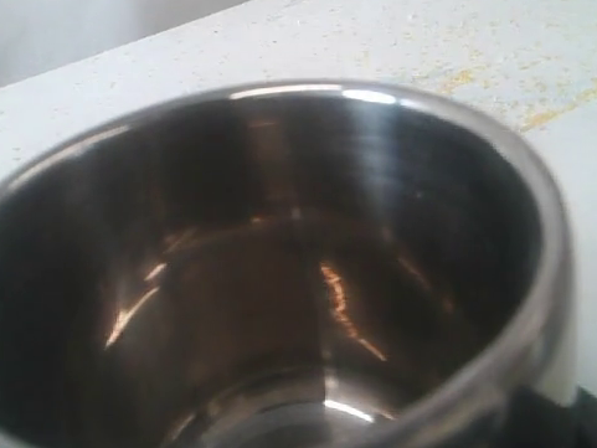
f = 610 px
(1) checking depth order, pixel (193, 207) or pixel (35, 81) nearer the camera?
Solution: pixel (193, 207)
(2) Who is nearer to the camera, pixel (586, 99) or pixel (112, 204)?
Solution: pixel (112, 204)
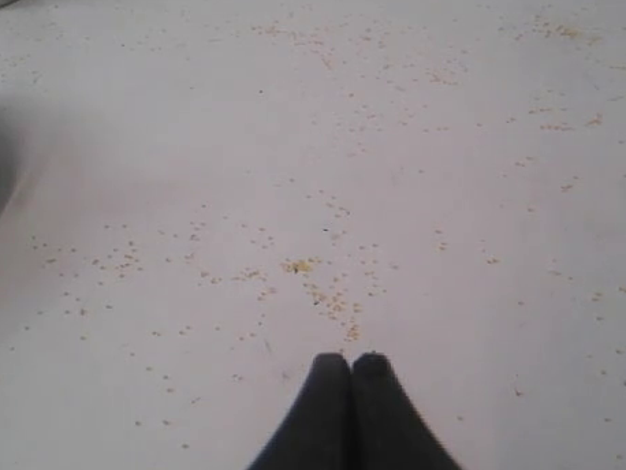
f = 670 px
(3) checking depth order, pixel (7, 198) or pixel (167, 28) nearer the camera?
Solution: pixel (7, 198)
